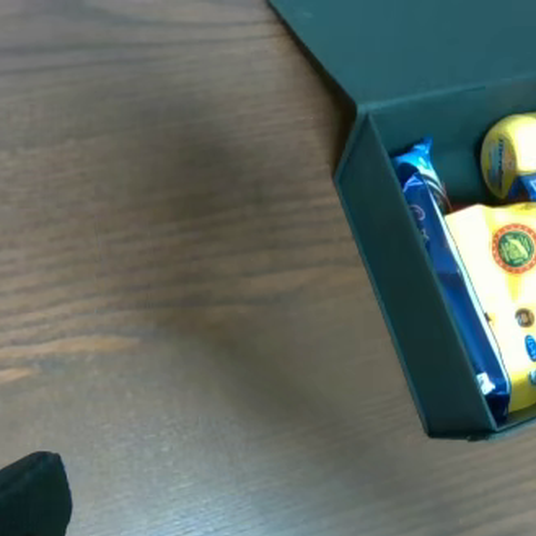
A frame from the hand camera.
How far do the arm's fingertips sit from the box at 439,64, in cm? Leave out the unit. 29.1
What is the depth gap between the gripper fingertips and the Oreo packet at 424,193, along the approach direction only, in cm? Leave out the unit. 21.7
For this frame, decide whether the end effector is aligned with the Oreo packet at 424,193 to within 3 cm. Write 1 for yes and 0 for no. 0
